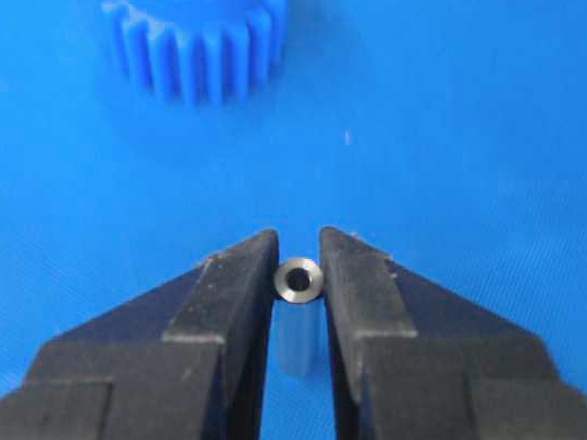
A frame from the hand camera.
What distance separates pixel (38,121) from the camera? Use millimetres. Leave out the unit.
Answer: 236
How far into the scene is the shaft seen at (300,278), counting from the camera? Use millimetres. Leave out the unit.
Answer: 153
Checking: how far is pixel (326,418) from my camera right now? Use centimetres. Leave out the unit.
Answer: 19.4
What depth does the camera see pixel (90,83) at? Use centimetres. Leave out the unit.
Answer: 24.5
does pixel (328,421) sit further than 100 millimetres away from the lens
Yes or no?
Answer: Yes.
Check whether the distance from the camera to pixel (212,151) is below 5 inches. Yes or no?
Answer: No.
